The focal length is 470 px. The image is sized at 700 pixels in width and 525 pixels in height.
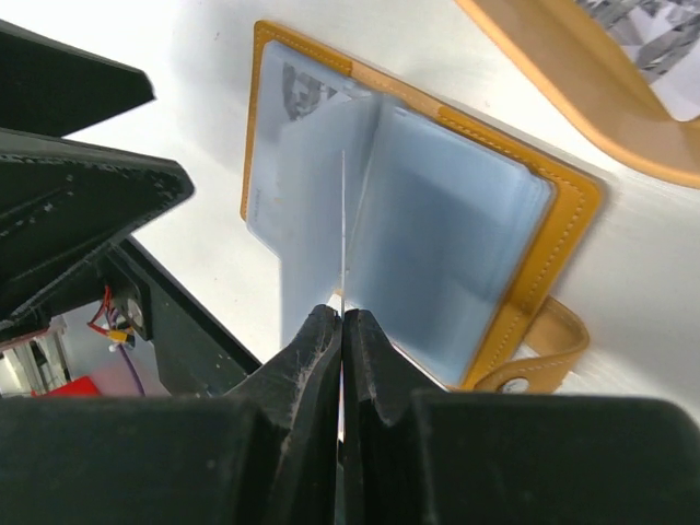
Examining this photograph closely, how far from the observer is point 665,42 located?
103 millimetres

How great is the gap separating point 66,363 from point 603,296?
1.028 meters

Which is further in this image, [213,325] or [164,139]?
[213,325]

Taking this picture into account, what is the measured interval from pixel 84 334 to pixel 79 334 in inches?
1.49

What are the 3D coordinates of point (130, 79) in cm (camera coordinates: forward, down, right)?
(20.6, -8.1, -9.7)

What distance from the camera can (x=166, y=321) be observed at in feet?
1.396

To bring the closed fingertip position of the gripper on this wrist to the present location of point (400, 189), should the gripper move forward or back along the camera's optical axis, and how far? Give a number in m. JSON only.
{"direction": "forward", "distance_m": 0.020}

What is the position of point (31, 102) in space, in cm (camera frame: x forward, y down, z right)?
(19.3, -6.7, -13.2)

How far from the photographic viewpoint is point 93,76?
0.198m

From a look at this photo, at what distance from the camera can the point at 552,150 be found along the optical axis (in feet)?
0.455

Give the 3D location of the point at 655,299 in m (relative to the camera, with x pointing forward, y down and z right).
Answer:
(0.132, 0.010, 0.086)

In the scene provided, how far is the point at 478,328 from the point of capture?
0.165 meters

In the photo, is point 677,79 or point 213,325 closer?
point 677,79

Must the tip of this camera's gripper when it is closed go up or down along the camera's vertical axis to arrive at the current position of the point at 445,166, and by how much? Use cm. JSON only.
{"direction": "up", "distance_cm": 4.9}

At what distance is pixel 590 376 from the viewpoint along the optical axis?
153 mm

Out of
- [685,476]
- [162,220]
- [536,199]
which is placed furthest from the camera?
[162,220]

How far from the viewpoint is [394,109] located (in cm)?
16.2

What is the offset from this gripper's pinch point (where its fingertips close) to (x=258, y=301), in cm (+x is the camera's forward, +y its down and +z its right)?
(14.3, 0.6, -5.4)

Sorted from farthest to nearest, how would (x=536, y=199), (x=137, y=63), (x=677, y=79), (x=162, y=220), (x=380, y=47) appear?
(x=162, y=220) > (x=137, y=63) > (x=380, y=47) > (x=536, y=199) > (x=677, y=79)

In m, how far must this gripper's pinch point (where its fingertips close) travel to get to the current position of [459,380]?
0.061

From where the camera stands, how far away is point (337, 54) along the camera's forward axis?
0.591ft

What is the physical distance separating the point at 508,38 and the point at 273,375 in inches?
3.18

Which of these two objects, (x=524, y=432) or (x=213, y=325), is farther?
(x=213, y=325)

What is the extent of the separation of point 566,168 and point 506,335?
62 mm

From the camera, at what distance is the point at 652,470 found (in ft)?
0.100

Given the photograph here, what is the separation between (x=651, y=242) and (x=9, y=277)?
7.51 inches

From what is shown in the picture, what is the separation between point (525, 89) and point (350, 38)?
0.072 metres
